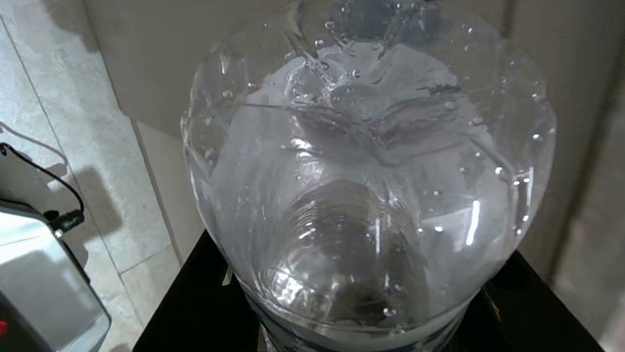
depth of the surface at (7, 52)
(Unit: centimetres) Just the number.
62.3
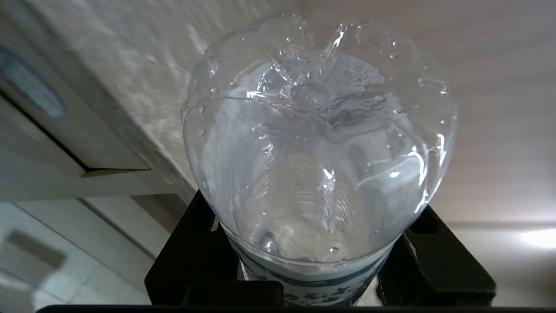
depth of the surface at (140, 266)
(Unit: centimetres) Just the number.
106.5
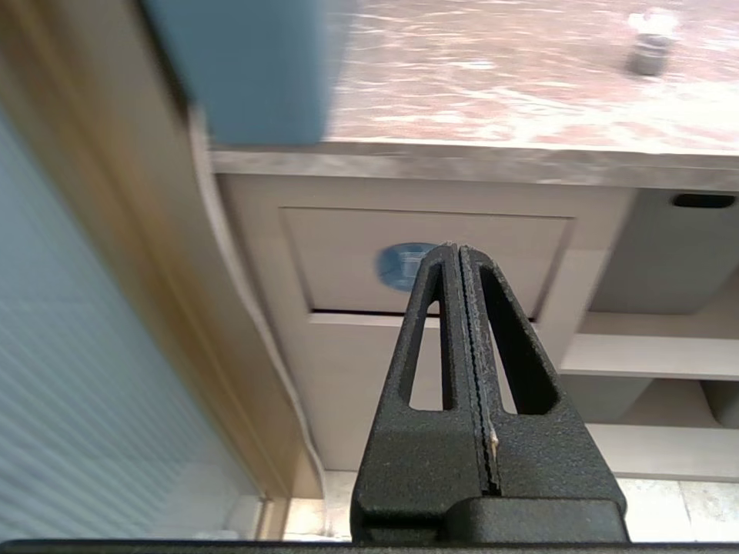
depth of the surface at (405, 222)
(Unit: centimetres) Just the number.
52.8
